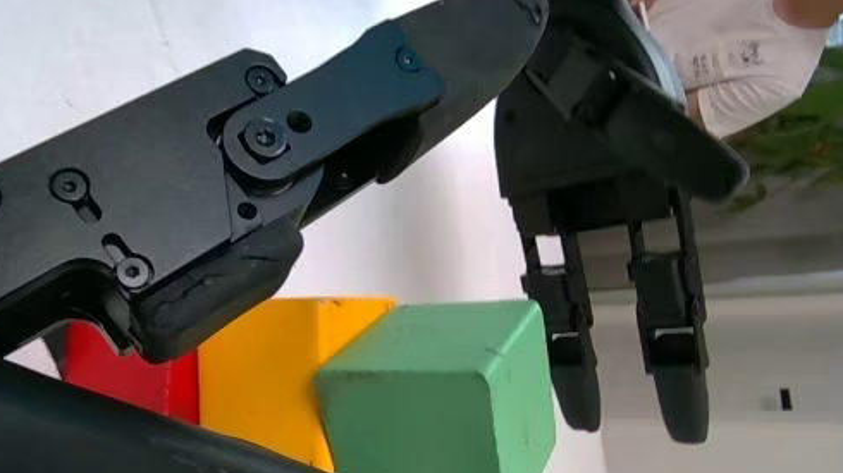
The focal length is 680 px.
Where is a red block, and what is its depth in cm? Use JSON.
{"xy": [167, 389], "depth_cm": 19.4}
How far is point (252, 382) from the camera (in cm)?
19.1
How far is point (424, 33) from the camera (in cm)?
10.0
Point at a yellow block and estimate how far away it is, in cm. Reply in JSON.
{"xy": [258, 367], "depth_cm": 18.9}
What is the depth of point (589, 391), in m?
0.357
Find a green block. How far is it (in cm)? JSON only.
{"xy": [439, 415], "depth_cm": 15.8}
